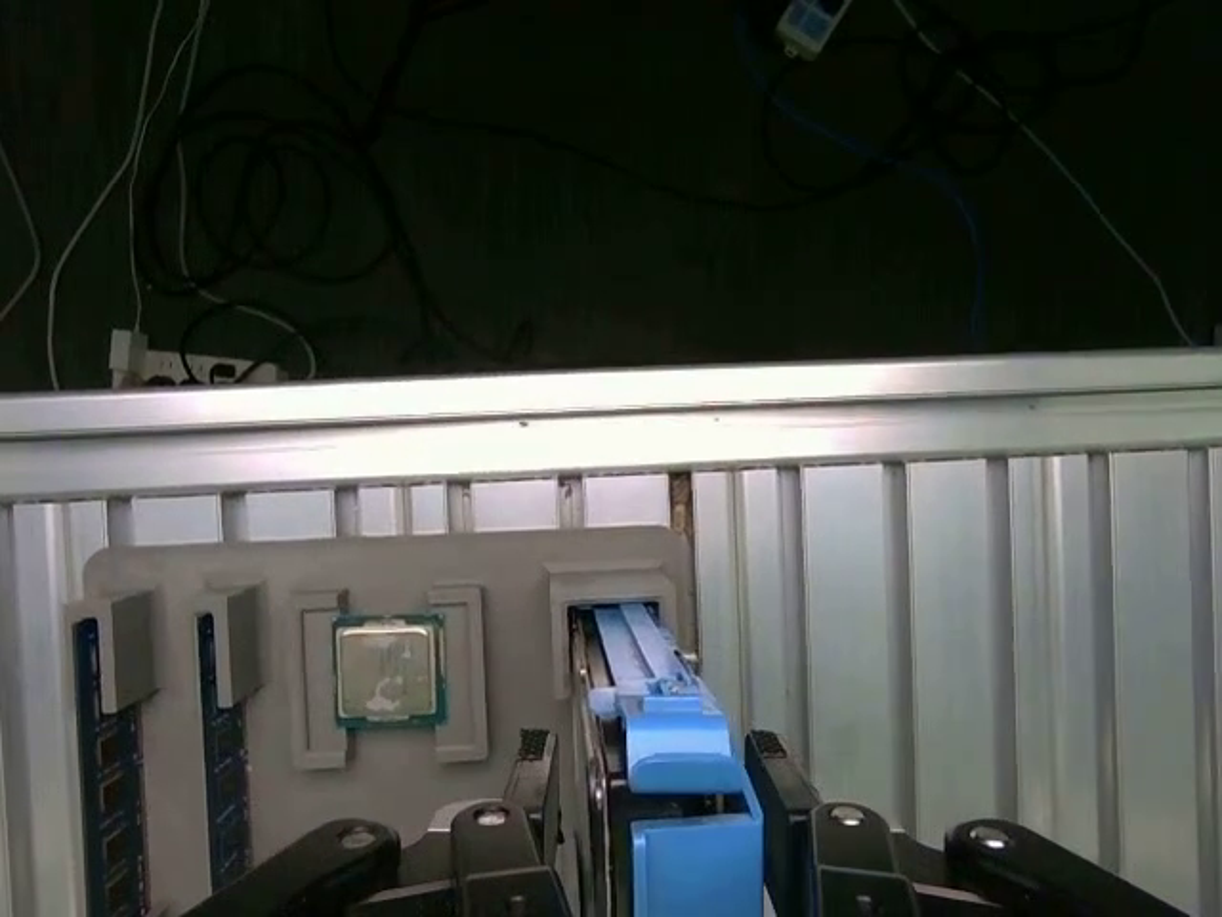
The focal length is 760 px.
Q: In camera-relative terms, what left/right, up/down and forward/back movement carries the square chip seen at column 392, row 669 to the position of the grey tray seen at column 499, row 562?
A: Right by 3.3cm, then up by 3.4cm, then forward by 1.5cm.
Q: Is the measured width of the square chip below 2cm? Return a boolean.
A: False
